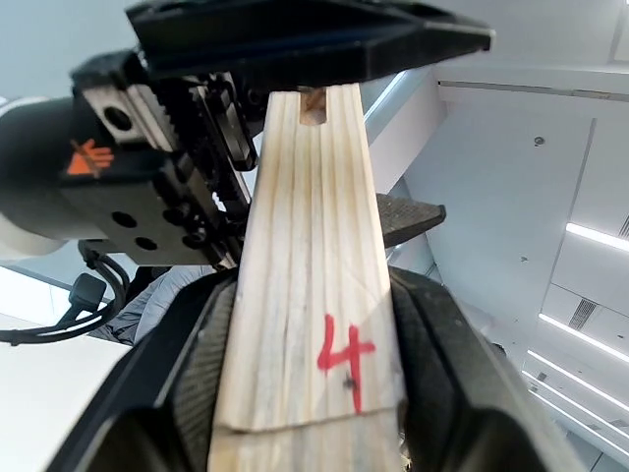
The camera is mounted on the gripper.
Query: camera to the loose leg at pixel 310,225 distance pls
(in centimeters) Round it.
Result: 9
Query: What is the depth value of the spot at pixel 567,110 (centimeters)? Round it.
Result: 167
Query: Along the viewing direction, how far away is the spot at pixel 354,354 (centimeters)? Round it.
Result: 7
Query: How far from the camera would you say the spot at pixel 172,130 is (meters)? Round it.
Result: 0.09
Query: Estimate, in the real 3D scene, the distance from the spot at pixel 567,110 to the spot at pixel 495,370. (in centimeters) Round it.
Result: 230
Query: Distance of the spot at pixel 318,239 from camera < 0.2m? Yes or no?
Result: yes
